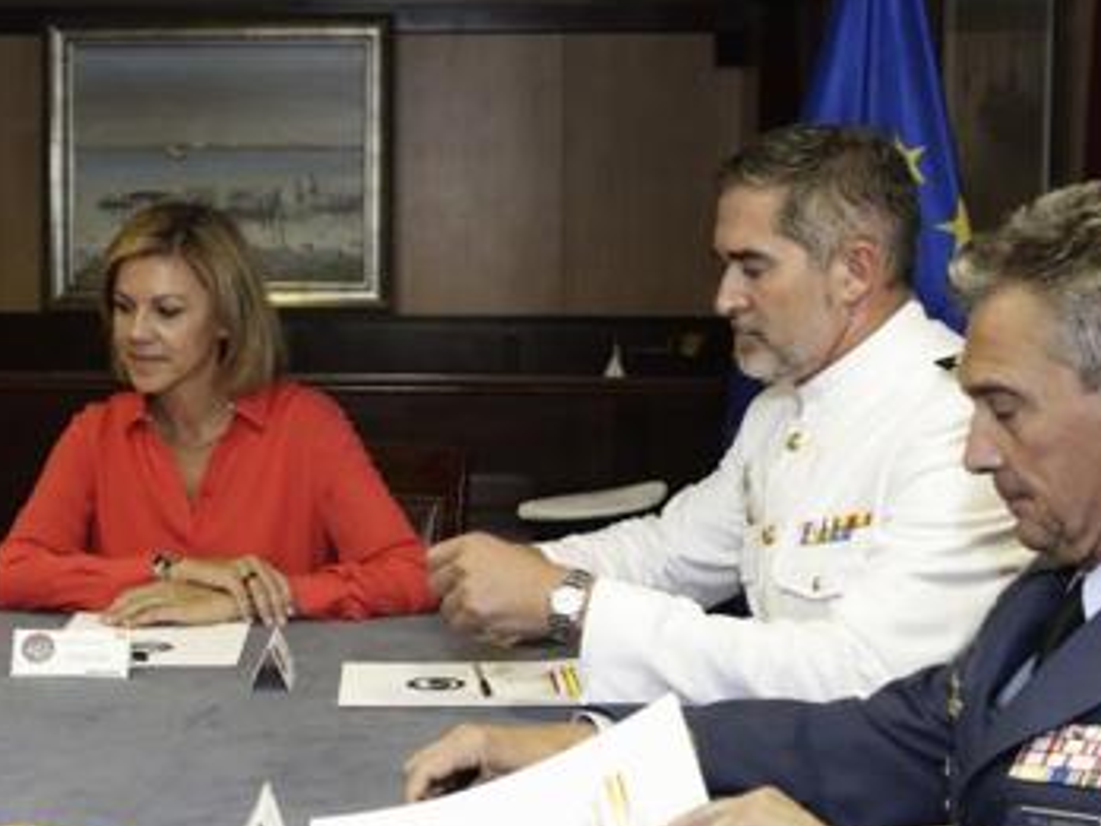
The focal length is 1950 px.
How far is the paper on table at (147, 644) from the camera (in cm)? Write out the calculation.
Opposite edges: (66, 624), (249, 634)
Physical size ≈ 24.3 cm
Size in pixels = √((249 - 66)² + (634 - 624)²) = 183 px
Distance = focal length × physical size / size in pixels = 1950 × 24.3 / 183 = 258.9 cm
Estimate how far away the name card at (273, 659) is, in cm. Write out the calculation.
Opposite edges: (273, 626), (273, 689)
Physical size ≈ 7.5 cm
Size in pixels = 689 - 626 = 63 px
Distance = focal length × physical size / size in pixels = 1950 × 7.5 / 63 = 232.1 cm
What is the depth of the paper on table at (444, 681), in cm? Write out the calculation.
Opposite edges: (338, 684), (580, 682)
Physical size ≈ 29.0 cm
Size in pixels = √((580 - 338)² + (684 - 682)²) = 242 px
Distance = focal length × physical size / size in pixels = 1950 × 29.0 / 242 = 233.7 cm
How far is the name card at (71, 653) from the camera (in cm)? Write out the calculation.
Opposite edges: (10, 651), (131, 653)
Physical size ≈ 15.1 cm
Size in pixels = √((131 - 10)² + (653 - 651)²) = 121 px
Distance = focal length × physical size / size in pixels = 1950 × 15.1 / 121 = 243.3 cm
